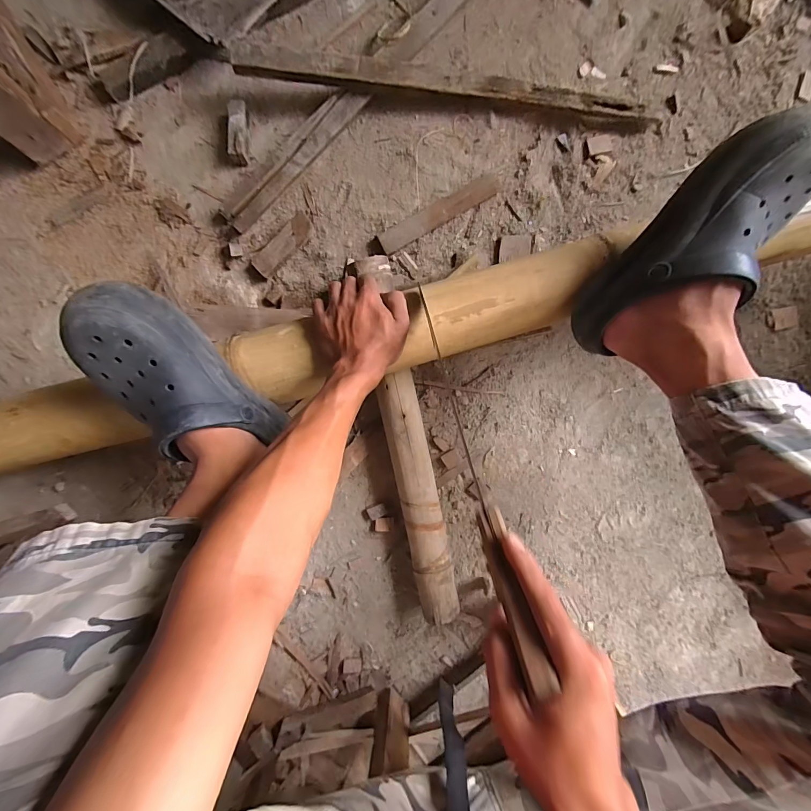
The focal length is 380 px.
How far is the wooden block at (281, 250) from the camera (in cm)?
56.4
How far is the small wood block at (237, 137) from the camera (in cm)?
55.4
